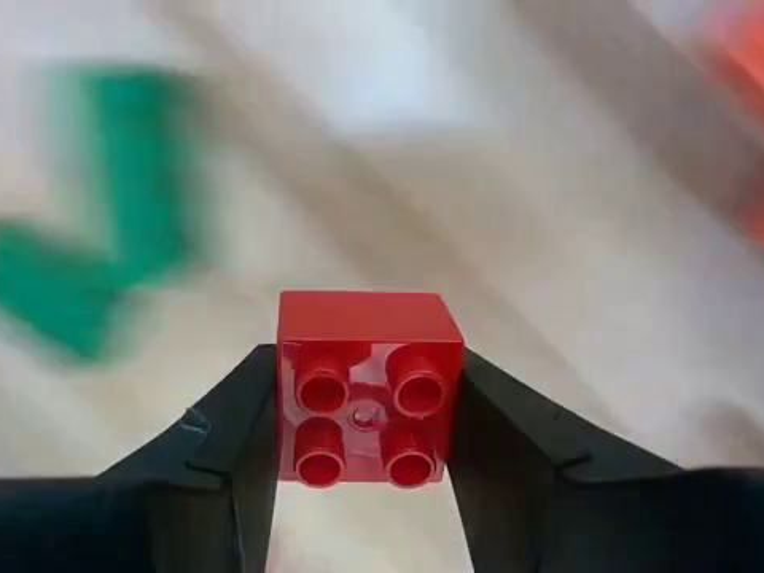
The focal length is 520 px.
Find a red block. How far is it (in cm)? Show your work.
Pixel: (368, 387)
Endpoints: (367, 480), (371, 293)
Size in the image = sqrt((371 - 367)**2 + (480 - 293)**2) = 187 px
True size ~ 3.5 cm
Depth = focal length * true size / size in the image = 520 * 3.5 / 187 = 9.7 cm
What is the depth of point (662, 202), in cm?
13.9
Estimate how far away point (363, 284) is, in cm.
17.6
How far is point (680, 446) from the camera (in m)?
0.158
